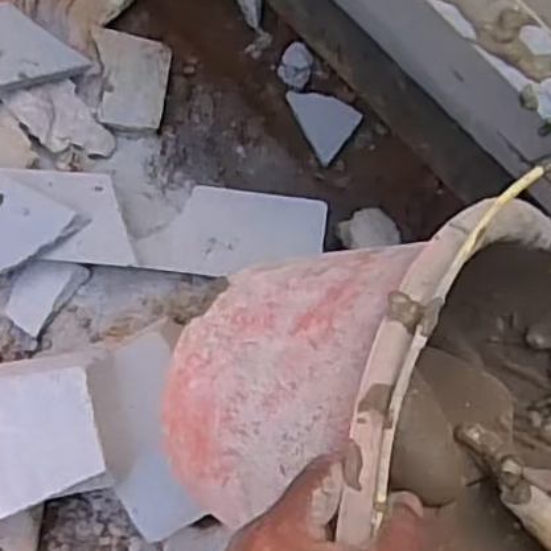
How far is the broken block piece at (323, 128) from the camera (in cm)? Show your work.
Edges: (287, 91), (327, 165)
Actual size ≈ 11.6 cm
Size in the image = sqrt((327 - 287)^2 + (165 - 91)^2) = 84 px
Focal length ≈ 800 px
Distance from the camera = focal length * actual size / size in the image = 800 * 11.6 / 84 = 110.5 cm
